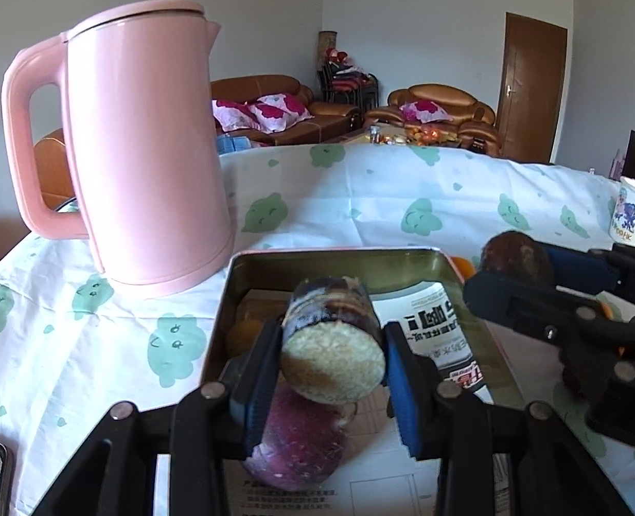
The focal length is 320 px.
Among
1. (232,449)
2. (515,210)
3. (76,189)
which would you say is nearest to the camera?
(232,449)

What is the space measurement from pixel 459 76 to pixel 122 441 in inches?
177.49

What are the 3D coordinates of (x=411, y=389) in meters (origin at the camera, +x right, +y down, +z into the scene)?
(0.026, 0.036, 0.079)

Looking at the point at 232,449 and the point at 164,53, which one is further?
the point at 164,53

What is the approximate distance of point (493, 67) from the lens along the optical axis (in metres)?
3.063

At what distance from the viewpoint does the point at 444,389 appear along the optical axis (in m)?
0.076

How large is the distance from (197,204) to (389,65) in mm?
4443

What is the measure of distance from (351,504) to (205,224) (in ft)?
0.748

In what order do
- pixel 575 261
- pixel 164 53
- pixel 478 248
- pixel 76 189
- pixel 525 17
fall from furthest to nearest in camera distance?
1. pixel 525 17
2. pixel 478 248
3. pixel 76 189
4. pixel 164 53
5. pixel 575 261

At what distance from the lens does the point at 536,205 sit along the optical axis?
0.372 meters

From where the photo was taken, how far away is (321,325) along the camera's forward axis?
0.325 ft

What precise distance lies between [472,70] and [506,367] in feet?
14.483

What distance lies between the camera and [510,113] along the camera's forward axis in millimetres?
3287

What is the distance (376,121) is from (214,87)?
70.19 inches

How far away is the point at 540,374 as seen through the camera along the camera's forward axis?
16.8cm

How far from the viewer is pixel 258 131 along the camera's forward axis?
2.167 meters

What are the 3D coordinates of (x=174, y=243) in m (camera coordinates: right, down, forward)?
(-0.115, -0.011, 0.233)

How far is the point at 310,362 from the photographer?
103 mm

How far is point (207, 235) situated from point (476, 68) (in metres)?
4.378

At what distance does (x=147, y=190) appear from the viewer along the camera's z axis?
0.204m

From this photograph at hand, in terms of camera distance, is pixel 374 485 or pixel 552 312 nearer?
pixel 552 312

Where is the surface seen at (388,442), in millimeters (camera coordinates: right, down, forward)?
(37, 98, 143)

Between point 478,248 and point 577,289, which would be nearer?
point 577,289
